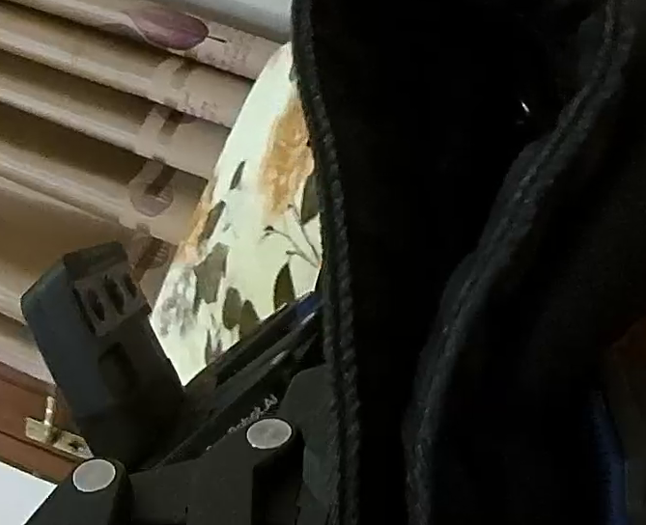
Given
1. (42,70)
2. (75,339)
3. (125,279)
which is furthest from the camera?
(42,70)

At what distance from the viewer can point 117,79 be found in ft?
3.392

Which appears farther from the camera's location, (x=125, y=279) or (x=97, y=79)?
(x=97, y=79)

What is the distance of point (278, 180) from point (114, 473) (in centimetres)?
59.9

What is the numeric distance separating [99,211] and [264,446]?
3.529ft

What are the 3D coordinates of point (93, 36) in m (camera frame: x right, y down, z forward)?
(-0.466, -0.408, 1.036)

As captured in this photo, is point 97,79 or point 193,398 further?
point 97,79

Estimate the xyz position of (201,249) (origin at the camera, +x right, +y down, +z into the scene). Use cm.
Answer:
(-17.0, -1.4, 81.7)

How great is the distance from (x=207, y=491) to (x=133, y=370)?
132 mm

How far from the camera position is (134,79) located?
1033 mm

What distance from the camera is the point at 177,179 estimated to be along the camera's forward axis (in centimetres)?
107.9

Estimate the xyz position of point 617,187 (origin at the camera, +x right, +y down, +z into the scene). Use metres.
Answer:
(0.040, -0.010, 0.075)

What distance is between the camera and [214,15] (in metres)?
1.035

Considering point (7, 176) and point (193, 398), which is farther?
point (7, 176)

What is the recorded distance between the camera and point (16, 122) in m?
1.036

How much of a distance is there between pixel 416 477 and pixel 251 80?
1084 mm

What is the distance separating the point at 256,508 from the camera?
74 mm

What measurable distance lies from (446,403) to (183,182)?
3.461 ft

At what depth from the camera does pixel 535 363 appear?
82 millimetres

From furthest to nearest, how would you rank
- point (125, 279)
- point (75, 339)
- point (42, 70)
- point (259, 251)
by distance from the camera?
point (42, 70) > point (259, 251) > point (125, 279) > point (75, 339)

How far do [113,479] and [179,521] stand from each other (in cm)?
1.1

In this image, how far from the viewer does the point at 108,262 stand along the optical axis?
0.219m

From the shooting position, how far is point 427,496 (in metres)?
0.073
